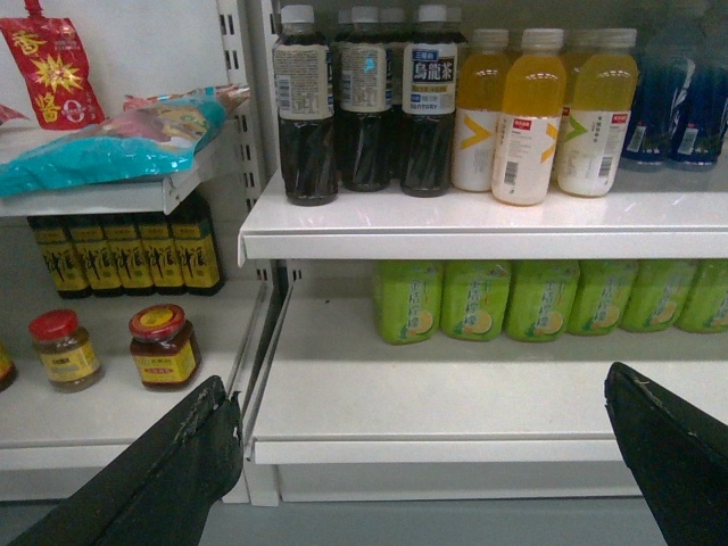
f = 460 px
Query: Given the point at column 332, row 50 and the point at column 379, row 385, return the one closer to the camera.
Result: point at column 332, row 50
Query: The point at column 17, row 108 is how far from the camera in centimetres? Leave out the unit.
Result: 70.8
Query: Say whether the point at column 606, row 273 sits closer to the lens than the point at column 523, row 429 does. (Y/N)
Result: N.
